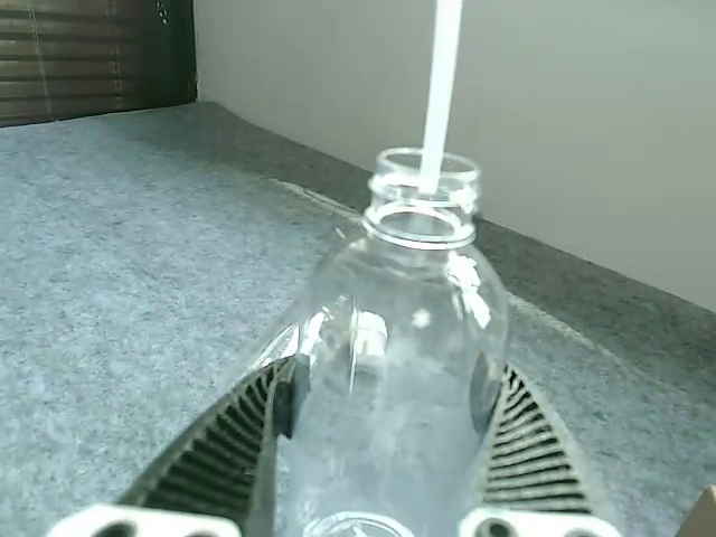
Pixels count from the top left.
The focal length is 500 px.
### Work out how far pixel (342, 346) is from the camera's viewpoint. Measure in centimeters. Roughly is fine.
It's roughly 11 cm from the lens.

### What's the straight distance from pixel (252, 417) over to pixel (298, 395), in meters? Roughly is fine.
0.02 m

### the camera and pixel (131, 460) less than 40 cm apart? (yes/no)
yes

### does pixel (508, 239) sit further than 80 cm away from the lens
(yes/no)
no

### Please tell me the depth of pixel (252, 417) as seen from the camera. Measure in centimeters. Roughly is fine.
Roughly 10 cm.

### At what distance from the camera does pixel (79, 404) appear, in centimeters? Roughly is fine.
Maybe 26 cm.

